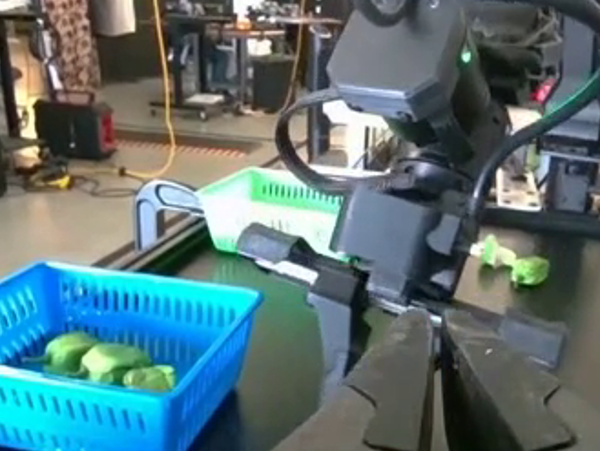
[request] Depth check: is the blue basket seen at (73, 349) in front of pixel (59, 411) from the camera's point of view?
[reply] No
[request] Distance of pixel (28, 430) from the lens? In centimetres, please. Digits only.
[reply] 30.2
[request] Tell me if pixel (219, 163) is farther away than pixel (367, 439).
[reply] Yes
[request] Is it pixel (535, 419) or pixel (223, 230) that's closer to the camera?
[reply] pixel (535, 419)
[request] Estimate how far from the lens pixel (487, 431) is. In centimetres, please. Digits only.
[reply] 7.1
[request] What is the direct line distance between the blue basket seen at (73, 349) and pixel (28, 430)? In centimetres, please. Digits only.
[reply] 6.2
